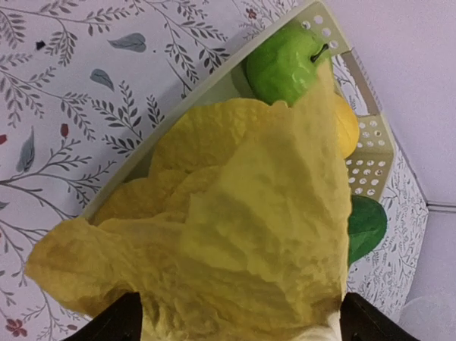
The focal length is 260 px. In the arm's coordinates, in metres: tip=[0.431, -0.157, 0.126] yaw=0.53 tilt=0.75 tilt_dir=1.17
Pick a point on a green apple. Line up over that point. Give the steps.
Green apple: at (281, 68)
Spot straight below the gripper: (241, 309)
Error right in the picture ≈ 0.087 m
Error up in the picture ≈ 0.137 m
Picture right, in the arm's axes = (cos(yaw), sin(yaw)) = (cos(0.53), sin(0.53)) = (0.863, 0.506)
Picture up, in the arm's axes = (-sin(yaw), cos(yaw)) = (-0.506, 0.863)
Move = error right · picture right + error up · picture up = 0.087 · (0.863, 0.506) + 0.137 · (-0.506, 0.863) = (0.006, 0.162) m
Target = tip + move = (0.431, -0.157) + (0.006, 0.162) = (0.437, 0.005) m
Length of the move = √(0.006² + 0.162²) = 0.162 m
Lined up before moving (within 0.02 m)? 0.162 ≥ 0.02, so no
